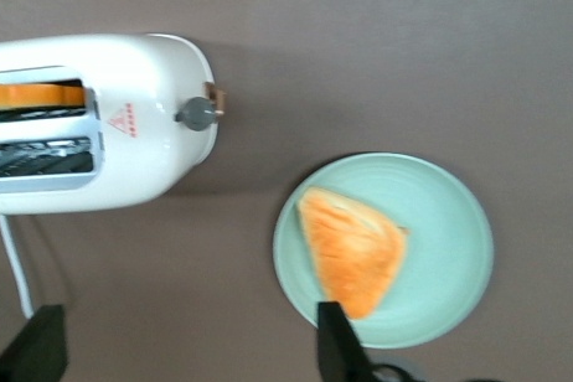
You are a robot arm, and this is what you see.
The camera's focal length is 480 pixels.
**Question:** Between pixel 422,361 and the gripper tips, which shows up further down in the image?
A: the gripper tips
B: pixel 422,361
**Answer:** B: pixel 422,361

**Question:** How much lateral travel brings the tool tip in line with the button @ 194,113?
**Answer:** Left 1.3 cm

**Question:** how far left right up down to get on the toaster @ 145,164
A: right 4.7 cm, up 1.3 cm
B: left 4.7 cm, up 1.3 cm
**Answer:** B: left 4.7 cm, up 1.3 cm

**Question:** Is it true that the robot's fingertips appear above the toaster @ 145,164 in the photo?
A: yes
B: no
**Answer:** B: no

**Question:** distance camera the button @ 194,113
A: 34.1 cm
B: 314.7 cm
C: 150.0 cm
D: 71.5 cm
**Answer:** A: 34.1 cm

